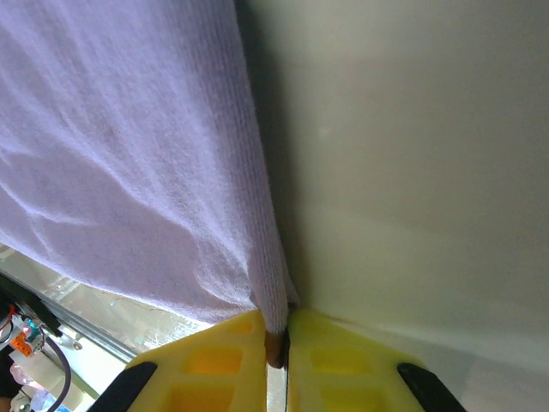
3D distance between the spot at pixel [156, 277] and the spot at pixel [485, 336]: 107 millimetres
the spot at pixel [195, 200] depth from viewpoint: 89 millimetres
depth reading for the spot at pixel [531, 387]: 62 millimetres
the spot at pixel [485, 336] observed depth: 60 millimetres
